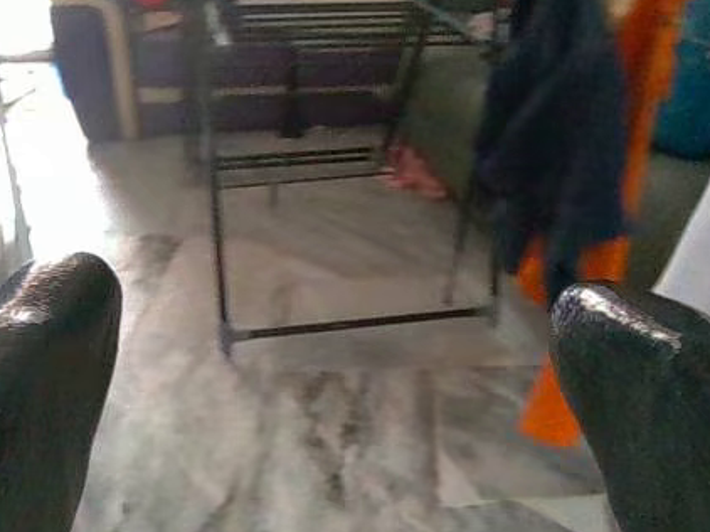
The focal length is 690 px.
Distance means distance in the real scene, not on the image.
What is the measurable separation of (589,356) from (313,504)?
3.066 ft

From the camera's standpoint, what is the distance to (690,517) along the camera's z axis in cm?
7.4

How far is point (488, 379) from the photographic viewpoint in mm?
1216

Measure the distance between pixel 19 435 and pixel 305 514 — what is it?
3.097 feet

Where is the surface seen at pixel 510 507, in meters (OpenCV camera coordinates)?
(0.221, 0.346, 0.994)

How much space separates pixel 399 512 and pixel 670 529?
0.945m

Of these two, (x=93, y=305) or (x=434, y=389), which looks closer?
(x=93, y=305)

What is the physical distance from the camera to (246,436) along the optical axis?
105.9 cm

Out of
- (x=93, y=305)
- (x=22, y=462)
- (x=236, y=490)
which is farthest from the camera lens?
(x=236, y=490)

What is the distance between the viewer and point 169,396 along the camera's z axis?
1.119 metres

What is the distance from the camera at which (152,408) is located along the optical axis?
109.3 centimetres

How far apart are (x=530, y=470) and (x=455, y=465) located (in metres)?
0.114

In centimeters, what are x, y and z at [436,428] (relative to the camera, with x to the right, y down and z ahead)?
(12.9, 26.2, 110.8)

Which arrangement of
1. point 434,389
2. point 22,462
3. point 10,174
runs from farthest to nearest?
point 434,389 → point 10,174 → point 22,462

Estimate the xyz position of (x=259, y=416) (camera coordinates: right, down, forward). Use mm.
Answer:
(-156, 245, 1096)

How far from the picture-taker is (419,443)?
3.535ft

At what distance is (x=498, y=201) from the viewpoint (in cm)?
85.5

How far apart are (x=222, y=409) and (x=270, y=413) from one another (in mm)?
78

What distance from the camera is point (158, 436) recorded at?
1.042 m

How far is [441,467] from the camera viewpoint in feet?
3.420

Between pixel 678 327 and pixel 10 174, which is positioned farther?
pixel 10 174

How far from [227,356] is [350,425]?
269mm

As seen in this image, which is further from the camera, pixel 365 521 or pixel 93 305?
pixel 365 521
